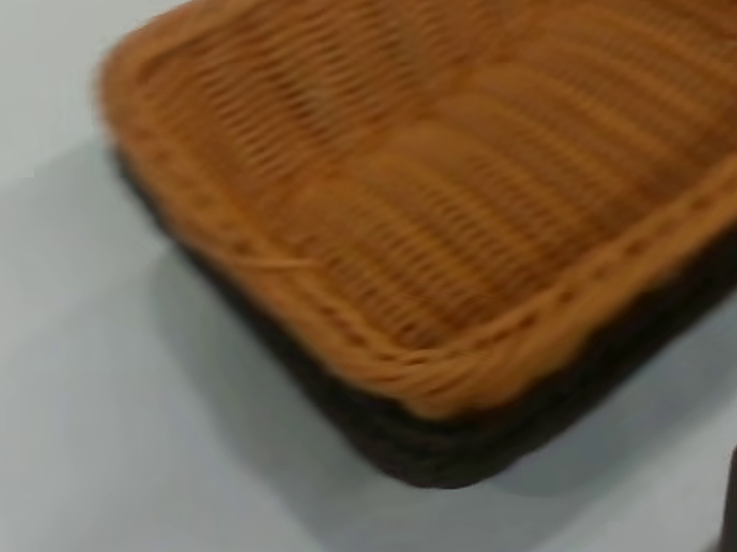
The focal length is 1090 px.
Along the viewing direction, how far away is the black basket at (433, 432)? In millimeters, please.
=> 357
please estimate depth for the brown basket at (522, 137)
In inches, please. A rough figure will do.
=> 21
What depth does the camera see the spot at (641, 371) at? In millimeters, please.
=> 477
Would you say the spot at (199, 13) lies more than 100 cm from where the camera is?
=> no
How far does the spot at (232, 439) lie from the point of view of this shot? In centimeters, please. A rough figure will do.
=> 46
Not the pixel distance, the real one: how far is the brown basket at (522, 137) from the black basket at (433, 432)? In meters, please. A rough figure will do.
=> 0.21
